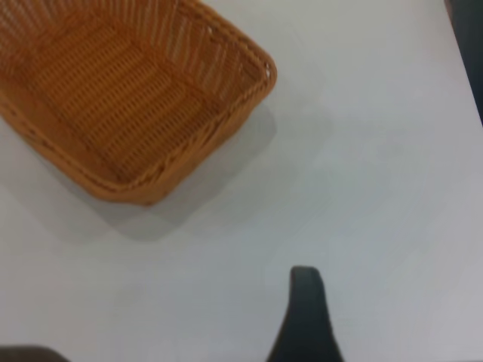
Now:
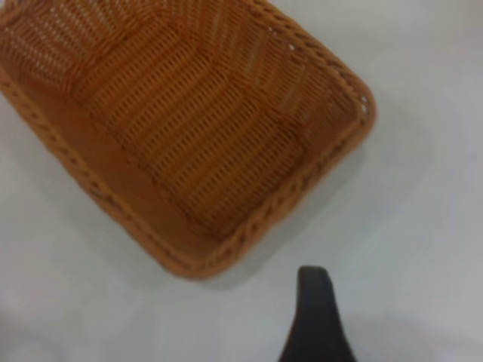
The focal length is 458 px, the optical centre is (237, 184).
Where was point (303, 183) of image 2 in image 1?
[215, 127]
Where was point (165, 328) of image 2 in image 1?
[95, 276]
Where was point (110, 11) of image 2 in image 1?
[54, 7]
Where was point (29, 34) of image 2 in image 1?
out of view
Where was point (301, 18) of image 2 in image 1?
hidden
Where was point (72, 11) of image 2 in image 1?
[19, 3]
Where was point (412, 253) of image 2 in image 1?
[316, 206]
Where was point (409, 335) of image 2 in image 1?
hidden
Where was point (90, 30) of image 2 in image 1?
[35, 21]
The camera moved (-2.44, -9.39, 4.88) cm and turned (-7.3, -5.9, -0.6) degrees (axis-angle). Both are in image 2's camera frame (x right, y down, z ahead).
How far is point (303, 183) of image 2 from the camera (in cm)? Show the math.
In image 1: (215, 127)
Lens distortion: small
Corrected for the turn = (215, 127) rotated by (7.3, 5.9, 0.6) degrees = (263, 66)
Disparity in y = 66 - 183 = -117 px
Pixels from centre = 66 - 184 = -118 px
Depth = (focal length * move down - pixels from centre * move ahead) / disparity = (458 * (-9.39) - (-118) * 4.88) / (-117) = (-4300.62 - (-575.84)) / (-117) = -3724.78 / (-117) = 31.8 cm
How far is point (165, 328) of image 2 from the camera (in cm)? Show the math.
In image 1: (95, 276)
Lens distortion: small
Corrected for the turn = (95, 276) rotated by (7.3, 5.9, 0.6) degrees = (147, 214)
Disparity in y = 214 - 328 = -114 px
Pixels from centre = 214 - 184 = 30 px
Depth = (focal length * move down - pixels from centre * move ahead) / disparity = (458 * (-9.39) - 30 * 4.88) / (-114) = (-4300.62 - 146.4) / (-114) = -4447.02 / (-114) = 39.0 cm
